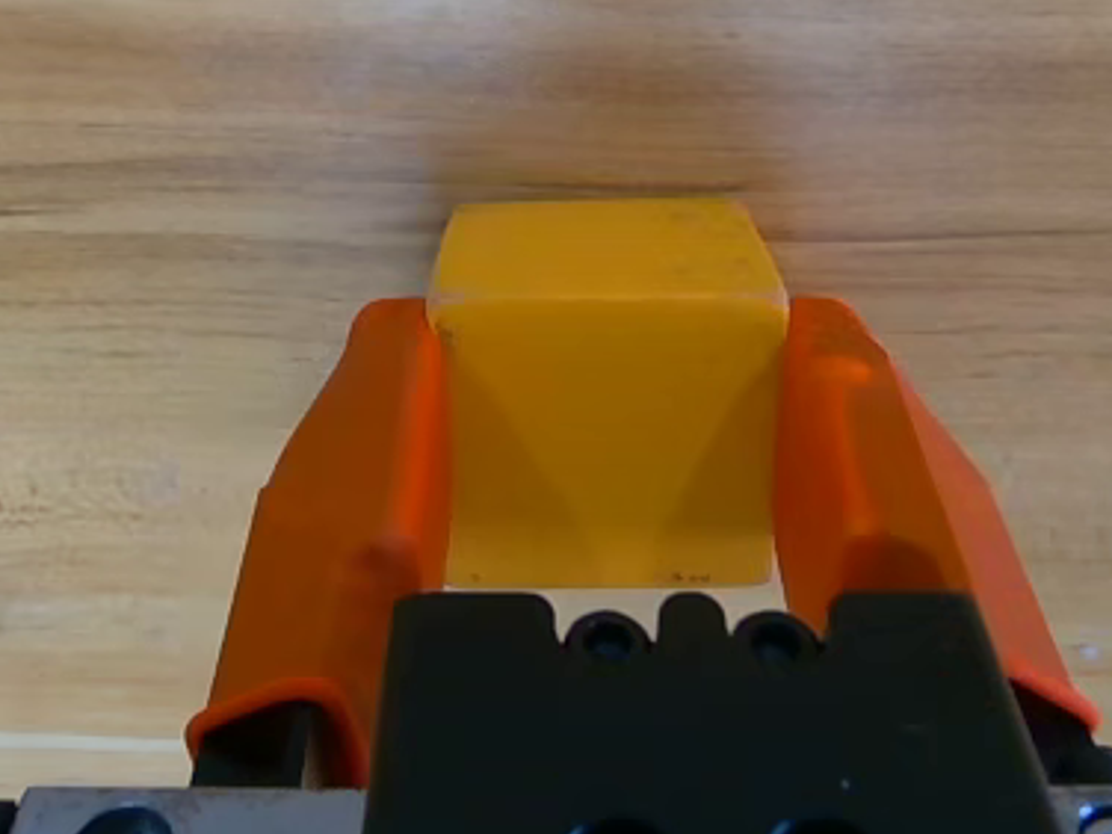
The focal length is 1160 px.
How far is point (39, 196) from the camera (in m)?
0.17
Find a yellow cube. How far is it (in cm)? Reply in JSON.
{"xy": [607, 326], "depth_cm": 13.1}
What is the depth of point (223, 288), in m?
0.17
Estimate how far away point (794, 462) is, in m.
0.13
